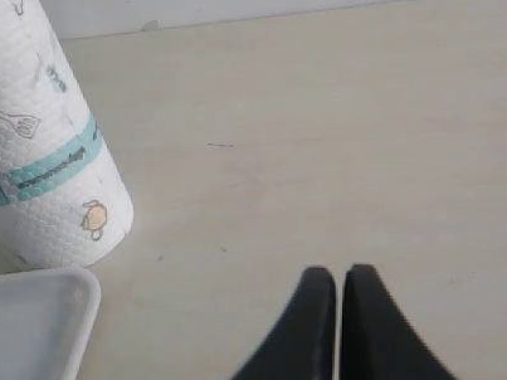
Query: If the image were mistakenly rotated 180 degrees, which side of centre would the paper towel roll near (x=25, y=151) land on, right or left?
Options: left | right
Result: right
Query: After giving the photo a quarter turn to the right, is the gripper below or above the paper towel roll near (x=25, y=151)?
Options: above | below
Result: below
